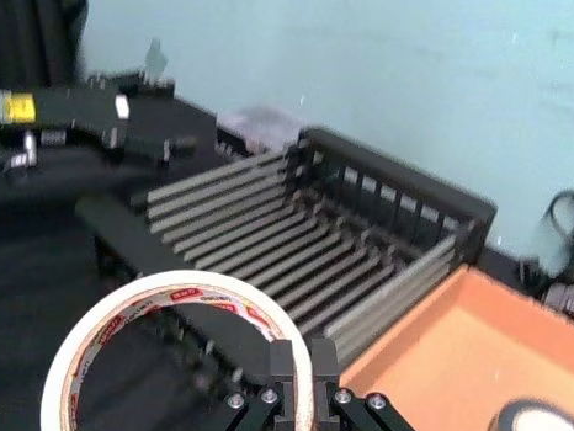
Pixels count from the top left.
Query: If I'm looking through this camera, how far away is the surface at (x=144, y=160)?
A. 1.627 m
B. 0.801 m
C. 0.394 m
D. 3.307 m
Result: C
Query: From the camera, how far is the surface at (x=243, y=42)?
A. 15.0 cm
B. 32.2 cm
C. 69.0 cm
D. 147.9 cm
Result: C
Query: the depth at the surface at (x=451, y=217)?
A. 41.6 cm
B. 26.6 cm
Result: A
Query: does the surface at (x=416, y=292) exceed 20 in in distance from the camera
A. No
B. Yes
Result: A
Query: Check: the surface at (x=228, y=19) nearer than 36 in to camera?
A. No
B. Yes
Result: B
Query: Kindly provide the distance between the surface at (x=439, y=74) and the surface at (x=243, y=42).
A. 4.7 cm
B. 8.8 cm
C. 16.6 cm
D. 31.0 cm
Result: D
